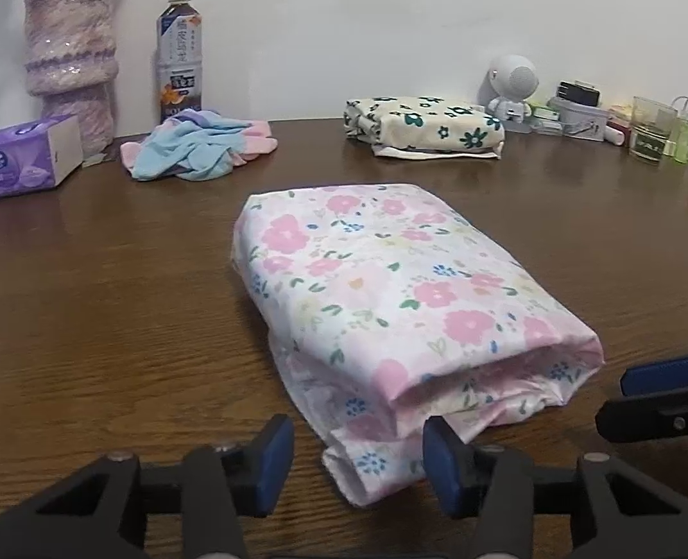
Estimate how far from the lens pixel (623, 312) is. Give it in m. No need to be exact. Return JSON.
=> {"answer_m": 0.28}
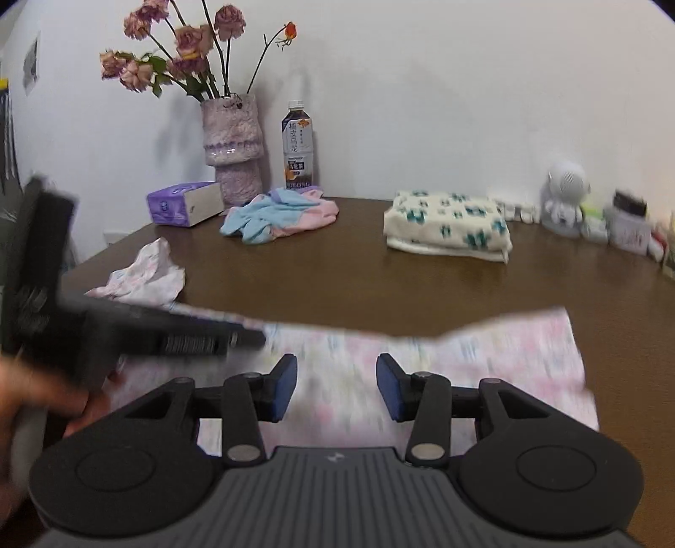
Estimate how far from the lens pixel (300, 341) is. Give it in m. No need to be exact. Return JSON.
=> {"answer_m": 0.24}
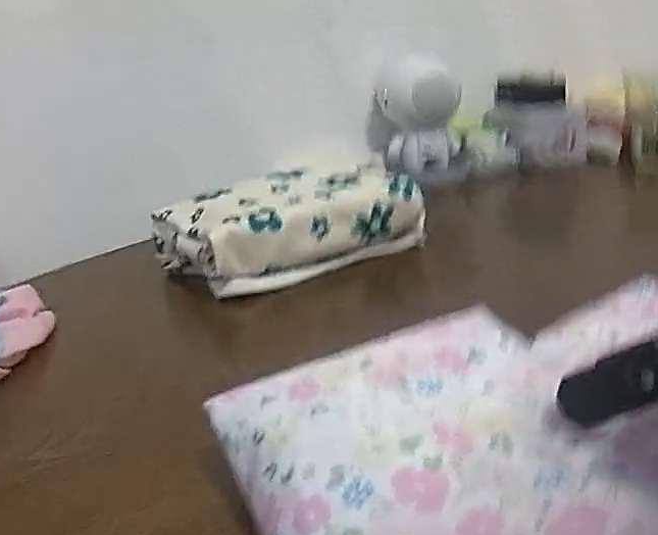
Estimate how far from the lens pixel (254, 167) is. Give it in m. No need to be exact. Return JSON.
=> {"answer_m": 0.77}
